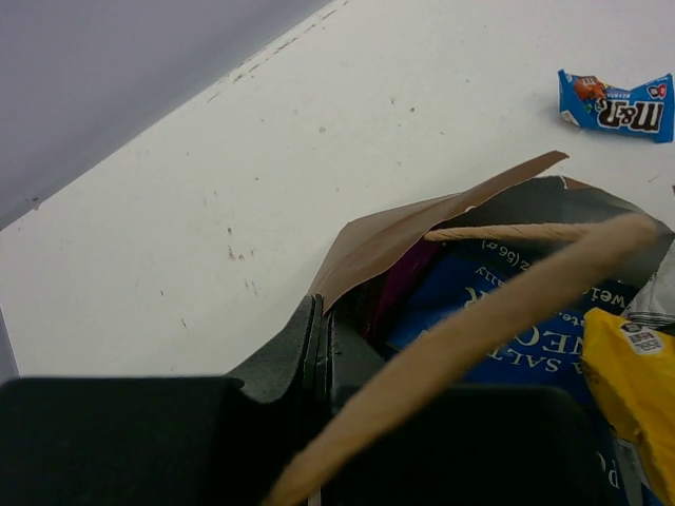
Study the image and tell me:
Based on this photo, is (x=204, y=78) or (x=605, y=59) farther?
(x=204, y=78)

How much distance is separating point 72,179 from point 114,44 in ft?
0.632

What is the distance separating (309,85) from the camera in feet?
1.703

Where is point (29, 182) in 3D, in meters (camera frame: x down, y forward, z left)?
(-0.103, 0.567, 0.440)

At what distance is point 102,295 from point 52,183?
0.661ft

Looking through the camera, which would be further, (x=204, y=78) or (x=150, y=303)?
(x=204, y=78)

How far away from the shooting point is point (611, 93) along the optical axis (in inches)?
15.55

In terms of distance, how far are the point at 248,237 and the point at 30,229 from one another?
321mm

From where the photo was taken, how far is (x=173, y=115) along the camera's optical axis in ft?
1.810

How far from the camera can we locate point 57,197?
21.75 inches

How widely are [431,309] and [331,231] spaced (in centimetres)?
27.2

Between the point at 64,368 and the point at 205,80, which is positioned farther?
the point at 205,80

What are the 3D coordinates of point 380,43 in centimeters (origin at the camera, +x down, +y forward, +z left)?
(-26.8, 51.5, -4.5)

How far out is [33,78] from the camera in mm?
470

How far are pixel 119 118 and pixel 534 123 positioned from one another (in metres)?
0.533

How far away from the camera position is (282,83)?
1.735 ft

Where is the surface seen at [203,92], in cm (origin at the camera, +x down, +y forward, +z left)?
(-22.2, 55.2, 19.1)

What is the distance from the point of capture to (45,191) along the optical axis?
0.565 meters

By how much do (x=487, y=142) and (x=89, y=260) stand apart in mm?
499

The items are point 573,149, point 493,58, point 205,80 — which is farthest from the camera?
point 205,80

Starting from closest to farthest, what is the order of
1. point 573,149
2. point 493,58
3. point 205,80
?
point 573,149 < point 493,58 < point 205,80

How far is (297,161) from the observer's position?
49.1 centimetres

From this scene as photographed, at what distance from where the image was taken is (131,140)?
55.4 cm
